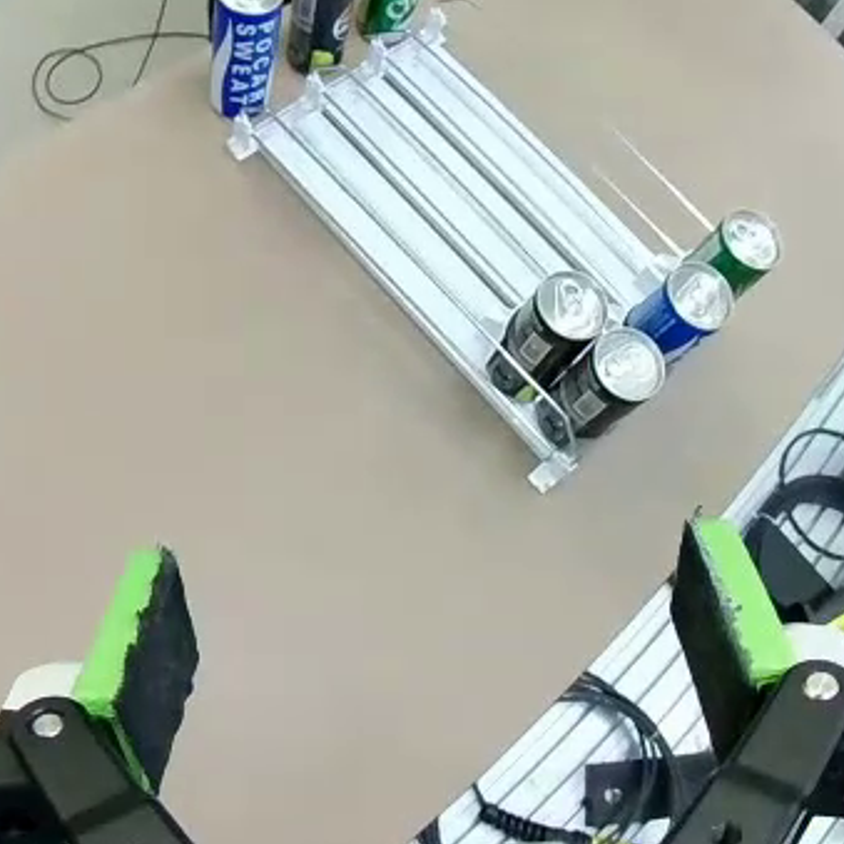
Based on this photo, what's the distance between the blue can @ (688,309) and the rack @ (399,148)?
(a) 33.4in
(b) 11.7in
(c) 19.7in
b
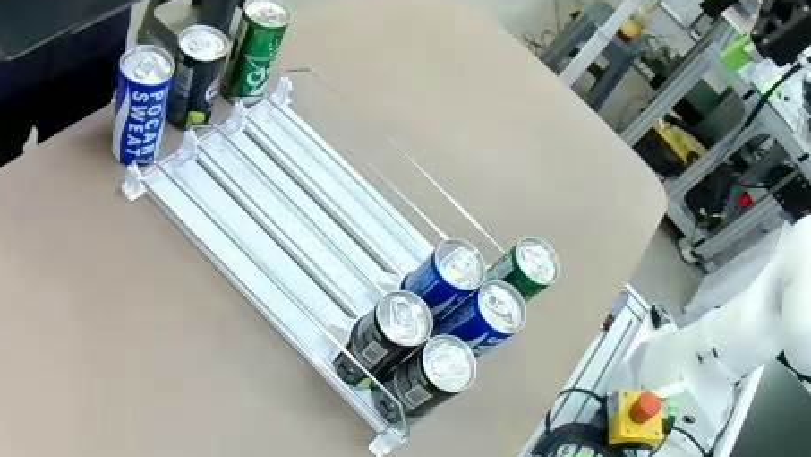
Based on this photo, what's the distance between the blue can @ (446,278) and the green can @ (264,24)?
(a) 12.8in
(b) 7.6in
a
